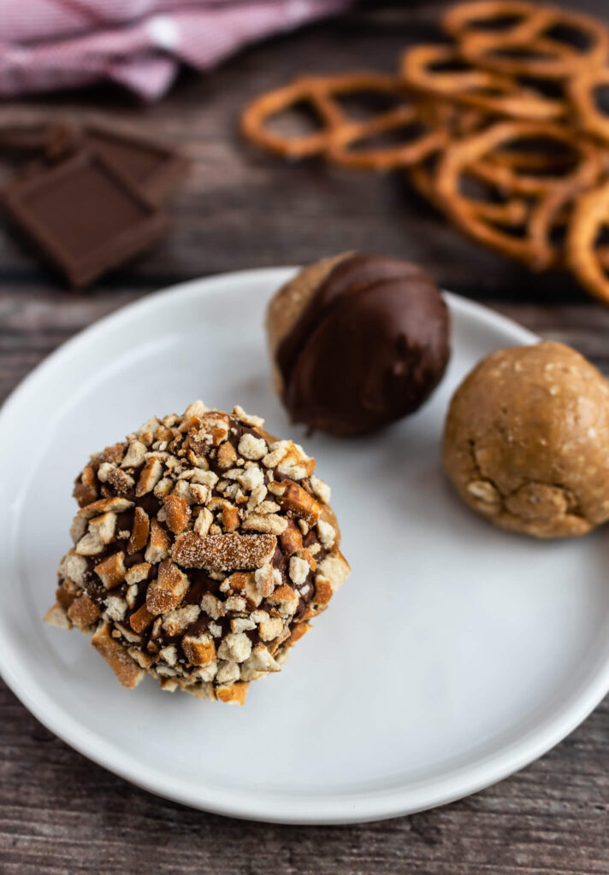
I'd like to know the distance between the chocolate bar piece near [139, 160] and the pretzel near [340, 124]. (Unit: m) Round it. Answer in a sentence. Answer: The straight-line distance between the chocolate bar piece near [139, 160] and the pretzel near [340, 124] is 0.05 metres.
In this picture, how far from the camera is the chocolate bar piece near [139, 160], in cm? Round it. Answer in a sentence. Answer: Seen from the camera, the chocolate bar piece near [139, 160] lies at a depth of 27 centimetres.
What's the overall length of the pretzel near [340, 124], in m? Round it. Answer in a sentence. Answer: At full length, the pretzel near [340, 124] measures close to 0.05 metres.
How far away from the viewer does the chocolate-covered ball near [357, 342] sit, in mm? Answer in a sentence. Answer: From where the picture was taken, the chocolate-covered ball near [357, 342] is about 207 millimetres away.
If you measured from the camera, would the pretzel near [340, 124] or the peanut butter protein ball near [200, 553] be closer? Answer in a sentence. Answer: Depth-wise, of the pretzel near [340, 124] and the peanut butter protein ball near [200, 553], the nearer is the peanut butter protein ball.
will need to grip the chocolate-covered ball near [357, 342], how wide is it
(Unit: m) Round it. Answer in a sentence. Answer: The width across the chocolate-covered ball near [357, 342] works out to 0.03 metres.
